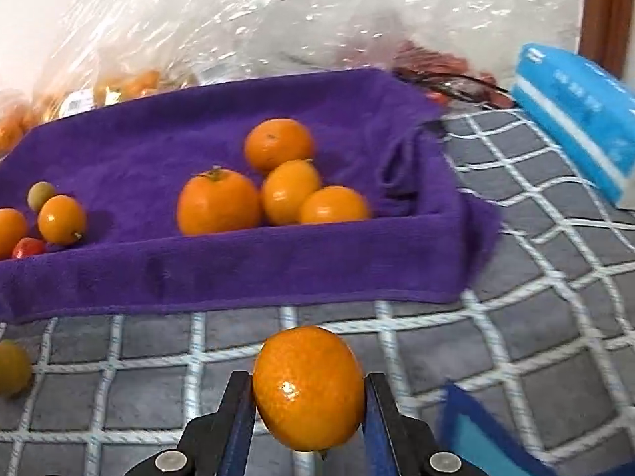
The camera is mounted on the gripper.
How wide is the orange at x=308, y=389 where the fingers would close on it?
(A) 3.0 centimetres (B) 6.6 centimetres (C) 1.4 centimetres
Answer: (A)
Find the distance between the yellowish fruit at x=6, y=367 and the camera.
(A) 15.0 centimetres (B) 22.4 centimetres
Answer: (A)
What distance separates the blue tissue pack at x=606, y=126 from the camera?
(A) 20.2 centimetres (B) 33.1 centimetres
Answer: (A)
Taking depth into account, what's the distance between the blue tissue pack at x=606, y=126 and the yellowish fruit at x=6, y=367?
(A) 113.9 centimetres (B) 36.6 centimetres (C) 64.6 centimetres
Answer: (B)
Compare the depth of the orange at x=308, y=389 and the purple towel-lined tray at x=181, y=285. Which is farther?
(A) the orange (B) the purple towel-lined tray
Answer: (B)
